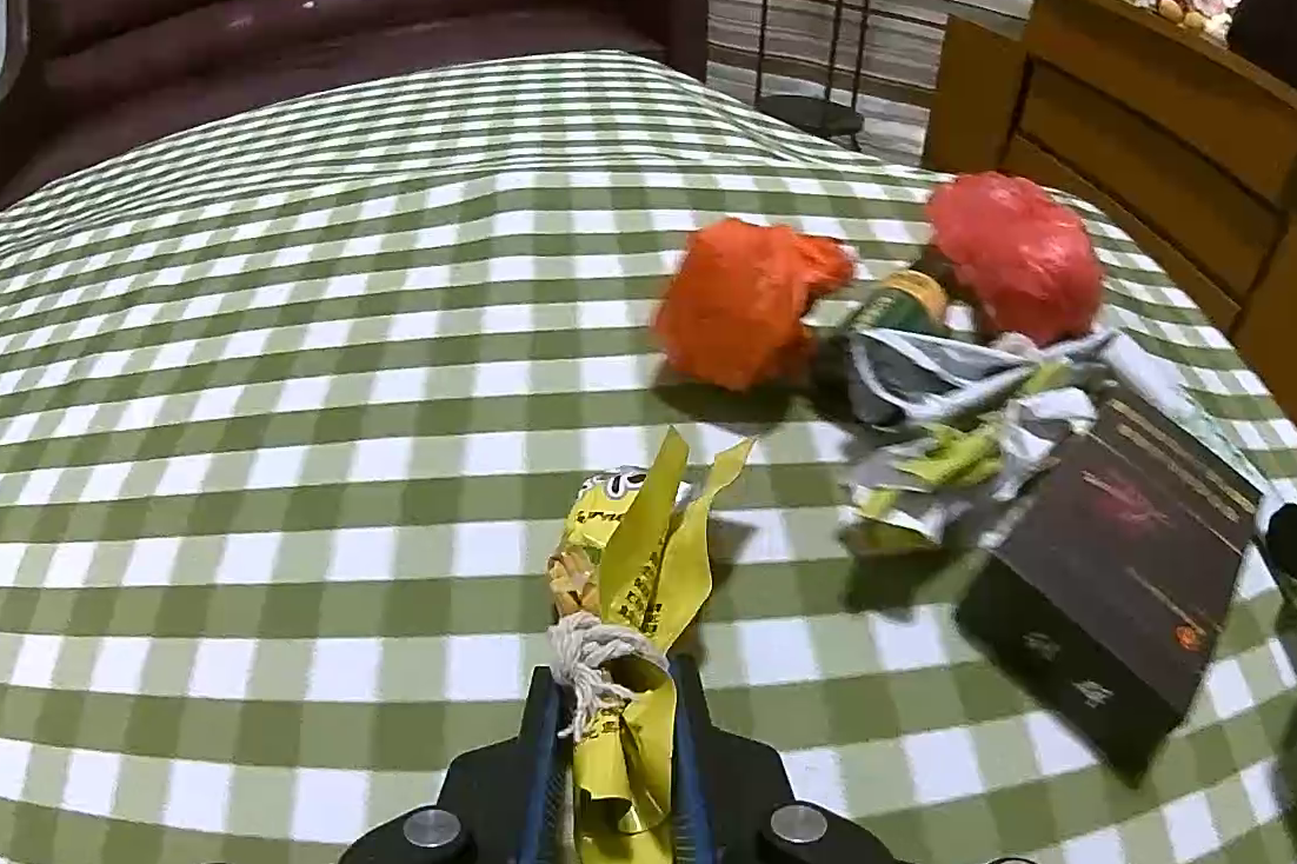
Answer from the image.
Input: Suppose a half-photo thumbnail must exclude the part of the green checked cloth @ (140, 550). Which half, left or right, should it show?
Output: right
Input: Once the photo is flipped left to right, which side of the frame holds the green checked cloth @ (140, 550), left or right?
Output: right
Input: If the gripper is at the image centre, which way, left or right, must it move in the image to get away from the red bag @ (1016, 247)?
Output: left
